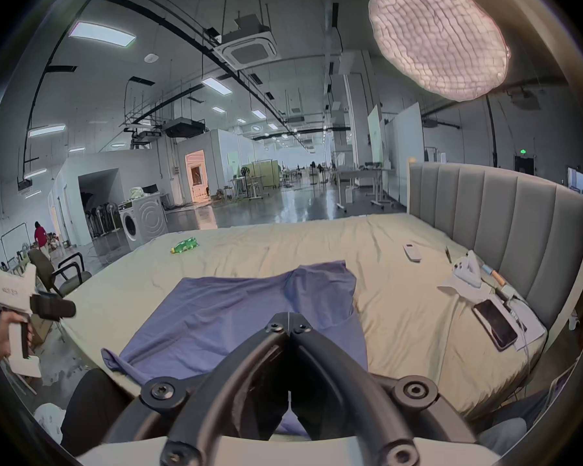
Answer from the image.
Prompt: Where along the depth axis is the spot at (432, 282), counting from the camera?
Response: 44.4 cm

Prompt: the depth at the spot at (302, 90)?
Response: 621.4 cm

Prompt: Which is farther from the spot the photo was taken from, the spot at (361, 114) or the spot at (355, 350)?
Response: the spot at (361, 114)

Prompt: How far away does the spot at (362, 131) sit from the point where this was shot?
Response: 507.3 cm

Prompt: When you look at this photo, can you tell me which of the two, the spot at (143, 286) or the spot at (392, 217), is positioned farther away from the camera that took it?
Response: the spot at (392, 217)

